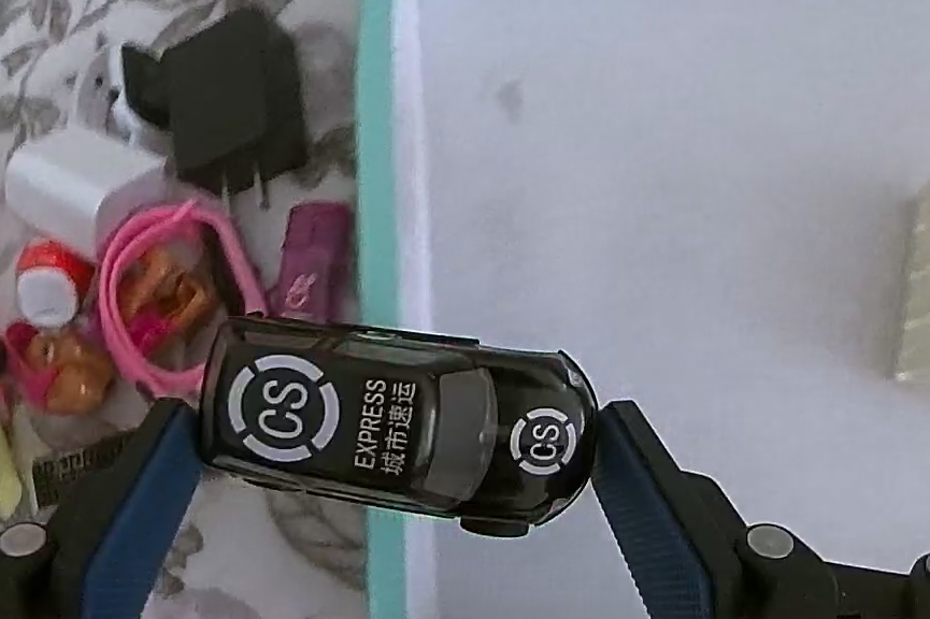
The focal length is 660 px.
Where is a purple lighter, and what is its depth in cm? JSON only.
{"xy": [319, 227], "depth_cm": 19.9}
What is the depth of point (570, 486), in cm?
10.3
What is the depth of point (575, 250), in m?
0.173
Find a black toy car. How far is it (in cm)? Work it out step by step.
Pixel: (444, 426)
Edges: (384, 506), (412, 333)
Apparent span = sqrt((412 - 384)^2 + (506 - 333)^2) = 175 px
True span: about 2.9 cm
Distance = focal length * true span / apparent span = 660 * 2.9 / 175 = 10.9 cm
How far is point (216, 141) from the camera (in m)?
0.203
